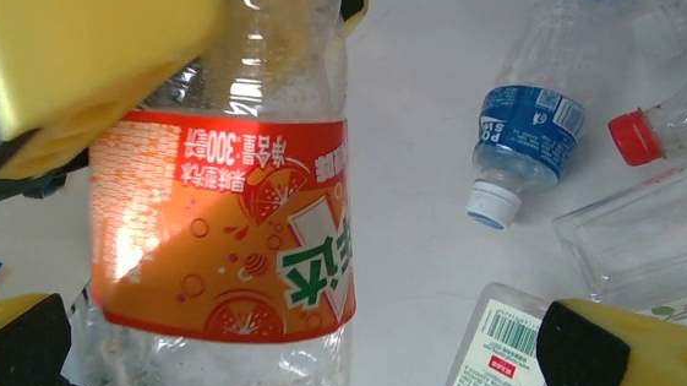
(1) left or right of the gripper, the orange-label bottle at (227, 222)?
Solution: left
